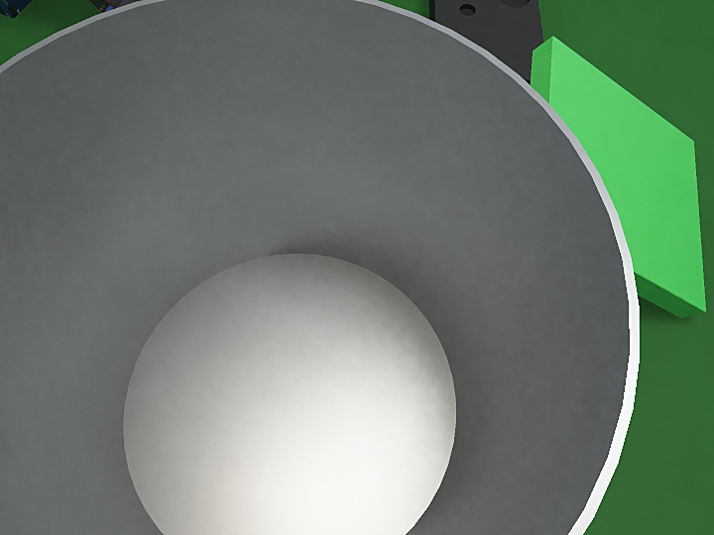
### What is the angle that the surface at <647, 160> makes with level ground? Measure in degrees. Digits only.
32

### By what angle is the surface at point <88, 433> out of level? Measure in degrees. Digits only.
79

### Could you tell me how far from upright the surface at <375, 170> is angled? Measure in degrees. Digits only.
8

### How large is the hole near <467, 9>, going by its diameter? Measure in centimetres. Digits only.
1.2

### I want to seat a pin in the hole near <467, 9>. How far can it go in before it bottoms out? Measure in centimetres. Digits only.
0.4

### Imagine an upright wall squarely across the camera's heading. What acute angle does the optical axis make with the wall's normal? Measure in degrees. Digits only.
65

